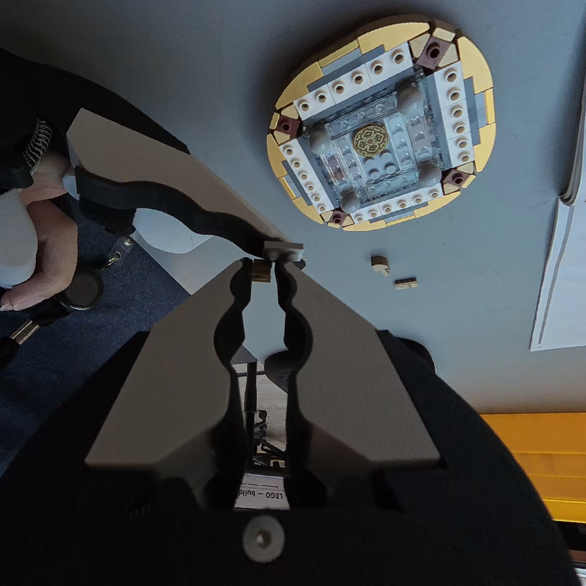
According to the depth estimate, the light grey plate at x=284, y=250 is 14.3 centimetres from the camera.
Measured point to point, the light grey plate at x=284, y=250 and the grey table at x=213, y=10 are 10.3 centimetres apart.
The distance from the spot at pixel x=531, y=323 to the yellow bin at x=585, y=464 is 25.0 centimetres.
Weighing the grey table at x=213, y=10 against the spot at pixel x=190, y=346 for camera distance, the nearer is the spot at pixel x=190, y=346.
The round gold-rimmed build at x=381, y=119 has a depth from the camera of 15.9 centimetres.
